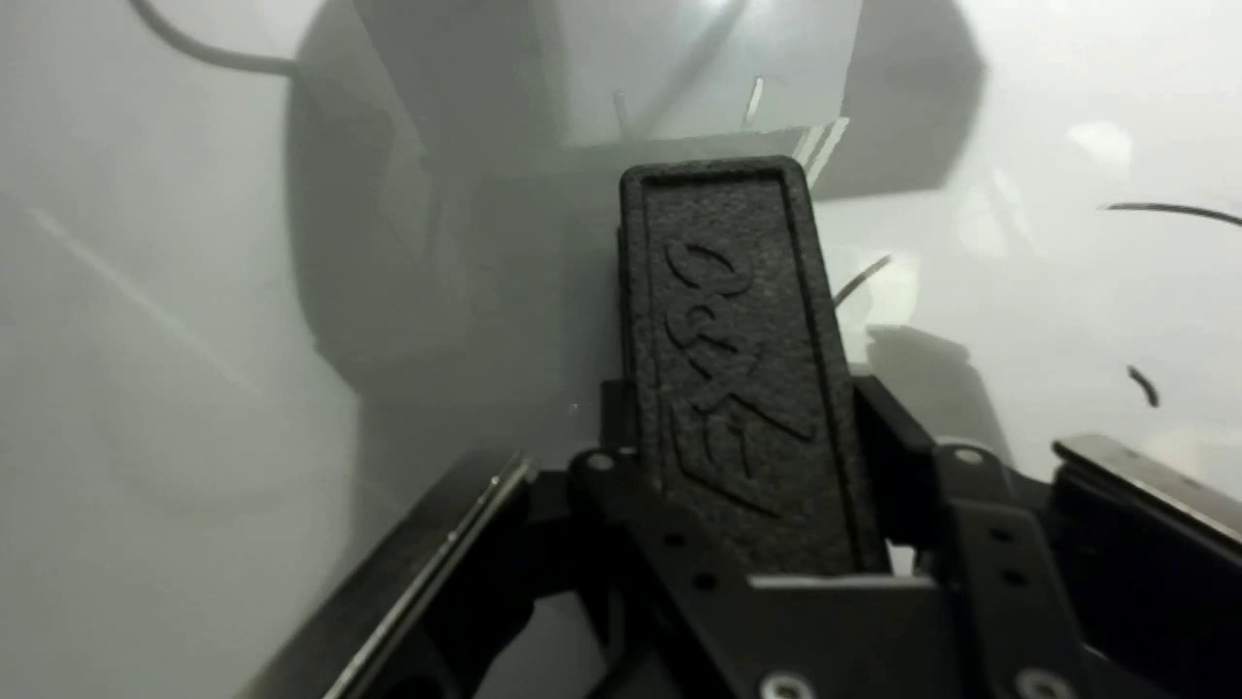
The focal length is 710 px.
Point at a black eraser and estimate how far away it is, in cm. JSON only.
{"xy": [729, 340], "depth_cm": 16.3}
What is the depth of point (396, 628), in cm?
8.4
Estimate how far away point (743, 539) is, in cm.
14.0
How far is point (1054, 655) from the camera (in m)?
0.07
